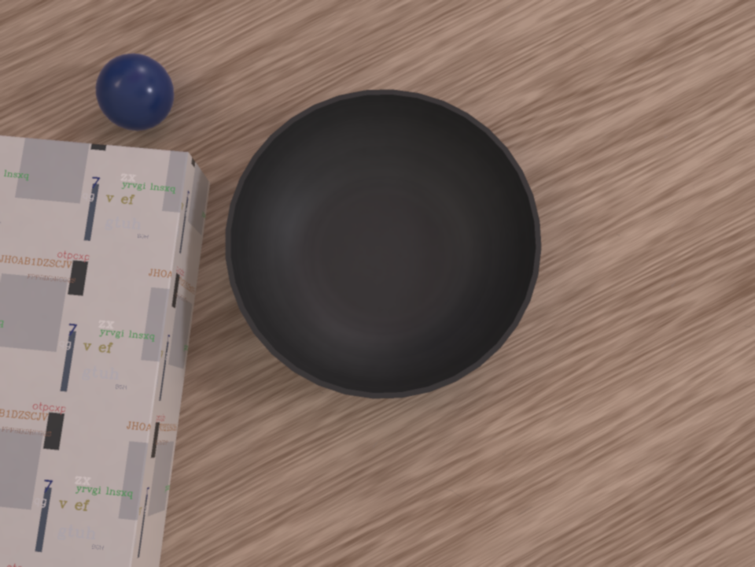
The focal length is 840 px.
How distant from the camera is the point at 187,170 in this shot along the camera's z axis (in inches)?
17.65

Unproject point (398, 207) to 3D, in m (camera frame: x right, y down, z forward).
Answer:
(0.012, -0.045, 0.495)

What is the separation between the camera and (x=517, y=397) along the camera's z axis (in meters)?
0.480

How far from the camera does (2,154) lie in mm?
446

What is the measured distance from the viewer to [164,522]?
0.469 m

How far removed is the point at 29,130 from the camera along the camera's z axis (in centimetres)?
51.0

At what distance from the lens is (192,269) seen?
478 mm

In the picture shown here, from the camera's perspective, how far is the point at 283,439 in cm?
47.7

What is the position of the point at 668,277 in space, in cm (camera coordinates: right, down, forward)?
(17.0, -0.3, 49.1)

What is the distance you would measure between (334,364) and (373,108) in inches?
5.70

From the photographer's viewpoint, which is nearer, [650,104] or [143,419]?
[143,419]

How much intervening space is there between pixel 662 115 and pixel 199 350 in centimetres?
30.9

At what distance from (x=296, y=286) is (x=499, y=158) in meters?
0.135

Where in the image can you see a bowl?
(383, 243)

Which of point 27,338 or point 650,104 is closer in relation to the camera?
point 27,338

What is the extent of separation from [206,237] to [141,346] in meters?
0.093

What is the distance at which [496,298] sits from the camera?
18.37 inches

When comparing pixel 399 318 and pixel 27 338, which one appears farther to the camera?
pixel 399 318
